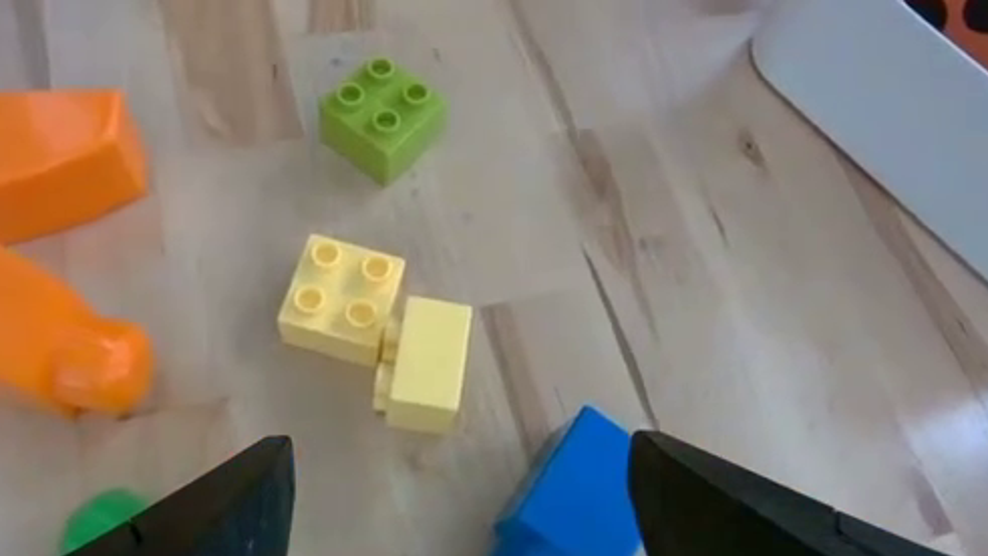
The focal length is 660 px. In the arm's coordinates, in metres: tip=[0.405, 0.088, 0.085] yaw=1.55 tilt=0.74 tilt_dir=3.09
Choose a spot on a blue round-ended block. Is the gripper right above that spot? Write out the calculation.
Blue round-ended block: pixel (564, 520)
Spot straight below the gripper: (443, 538)
Gap right in the image ≈ 0.030 m
Gap up in the image ≈ 0.002 m
Image right, in the arm's axes = (cos(yaw), sin(yaw)) = (cos(1.55), sin(1.55)) = (0.021, 1.000)
Image up, in the arm's axes = (-sin(yaw), cos(yaw)) = (-1.000, 0.021)
Move = gap right × image right + gap up × image up = 0.030 × (0.021, 1.000) + 0.002 × (-1.000, 0.021) = (-0.001, 0.030) m
Target = tip + move = (0.405, 0.088) + (-0.001, 0.030) = (0.404, 0.118) m
Length of the move = √((-0.001)² + 0.030²) = 0.030 m
Lined up (within 0.02 m)? 0.030 ≥ 0.02, so no
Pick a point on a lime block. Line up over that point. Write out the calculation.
Lime block: pixel (385, 111)
Spot straight below the gripper: (443, 538)
Gap right in the image ≈ -0.020 m
Gap up in the image ≈ 0.137 m
Image right, in the arm's axes = (cos(yaw), sin(yaw)) = (cos(1.55), sin(1.55)) = (0.021, 1.000)
Image up, in the arm's axes = (-sin(yaw), cos(yaw)) = (-1.000, 0.021)
Move = gap right × image right + gap up × image up = -0.020 × (0.021, 1.000) + 0.137 × (-1.000, 0.021) = (-0.137, -0.017) m
Target = tip + move = (0.405, 0.088) + (-0.137, -0.017) = (0.268, 0.071) m
Length of the move = √((-0.137)² + (-0.017)²) = 0.138 m
Lined up already (within 0.02 m)? 0.138 ≥ 0.02, so no
